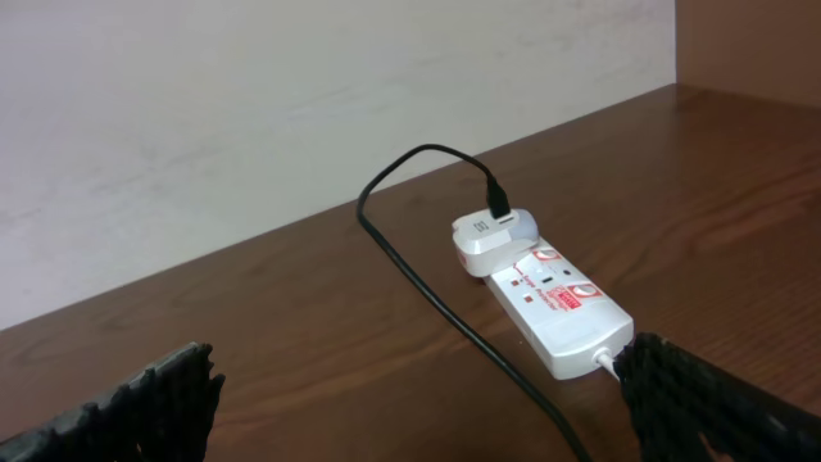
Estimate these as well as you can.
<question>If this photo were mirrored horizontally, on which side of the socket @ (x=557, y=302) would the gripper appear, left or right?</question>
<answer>right</answer>
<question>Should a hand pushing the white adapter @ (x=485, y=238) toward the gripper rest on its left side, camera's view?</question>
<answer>no</answer>
